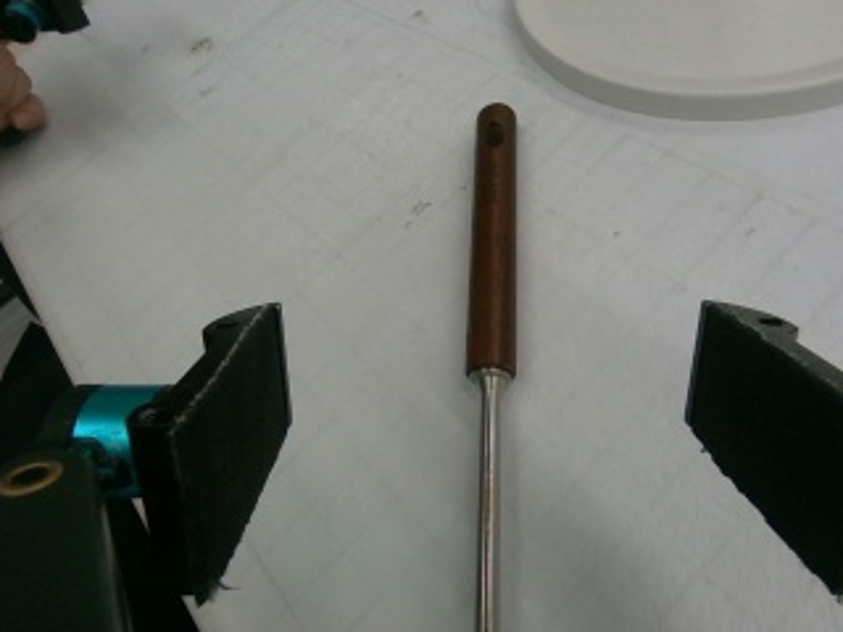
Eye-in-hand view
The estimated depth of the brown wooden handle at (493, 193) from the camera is 0.22 metres.
